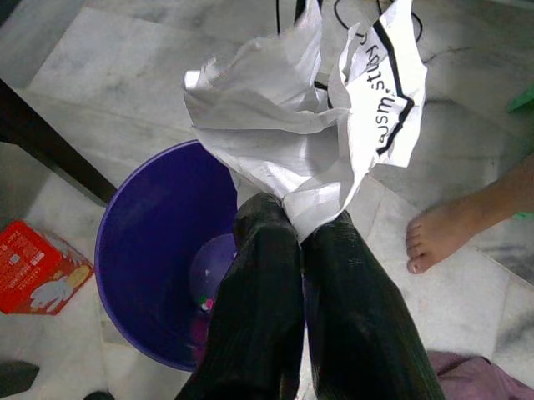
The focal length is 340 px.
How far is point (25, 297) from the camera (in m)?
0.53
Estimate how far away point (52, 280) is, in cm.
56.2
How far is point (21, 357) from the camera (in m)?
0.61
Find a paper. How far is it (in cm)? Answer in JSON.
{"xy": [294, 147], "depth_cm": 10.1}
